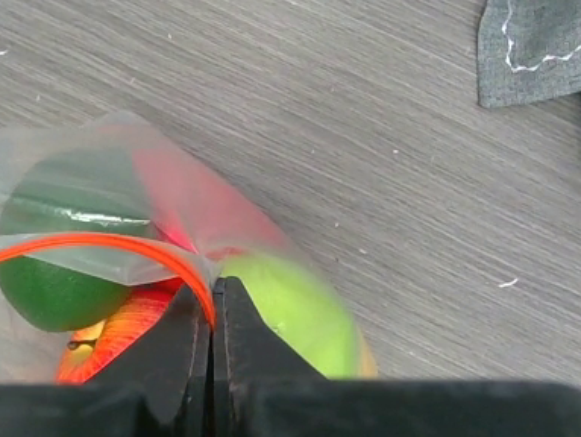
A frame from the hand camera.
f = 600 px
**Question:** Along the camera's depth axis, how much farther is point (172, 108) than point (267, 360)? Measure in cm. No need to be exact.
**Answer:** 26

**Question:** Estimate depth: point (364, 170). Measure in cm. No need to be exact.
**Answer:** 36

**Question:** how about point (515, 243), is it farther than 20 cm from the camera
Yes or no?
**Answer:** Yes.

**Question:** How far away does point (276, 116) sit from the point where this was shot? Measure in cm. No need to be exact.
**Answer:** 36

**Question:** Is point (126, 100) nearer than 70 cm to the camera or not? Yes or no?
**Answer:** Yes.

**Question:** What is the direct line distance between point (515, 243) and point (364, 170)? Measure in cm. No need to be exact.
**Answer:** 10

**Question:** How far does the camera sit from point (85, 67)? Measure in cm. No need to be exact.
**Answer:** 35

